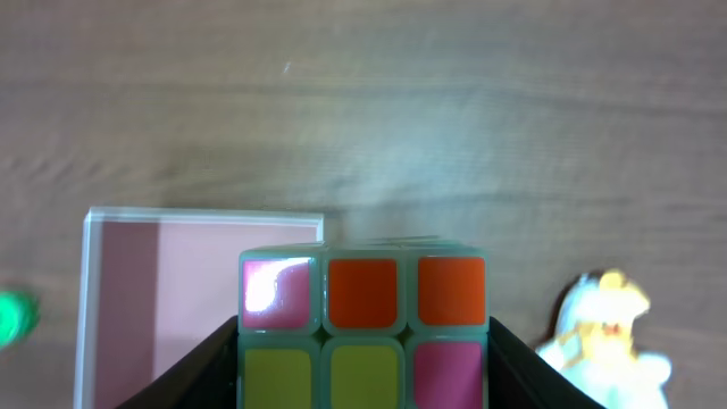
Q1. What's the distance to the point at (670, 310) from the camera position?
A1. 334 millimetres.

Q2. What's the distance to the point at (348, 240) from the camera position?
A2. 363 millimetres.

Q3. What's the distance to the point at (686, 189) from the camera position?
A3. 336 millimetres.

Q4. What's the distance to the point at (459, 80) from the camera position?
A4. 358 millimetres.

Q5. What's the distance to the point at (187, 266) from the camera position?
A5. 377 millimetres.

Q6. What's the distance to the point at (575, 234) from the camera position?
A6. 344 millimetres.

